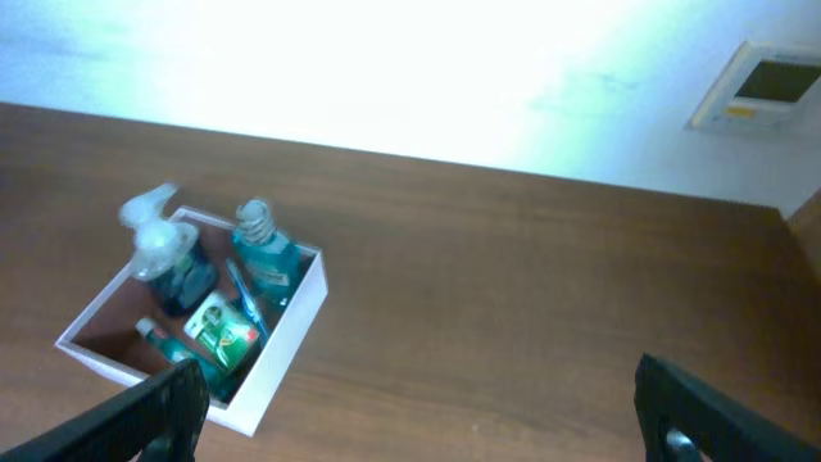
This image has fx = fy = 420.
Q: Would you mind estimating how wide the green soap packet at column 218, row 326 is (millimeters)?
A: about 51 mm
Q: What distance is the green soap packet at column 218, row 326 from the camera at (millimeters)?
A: about 475 mm
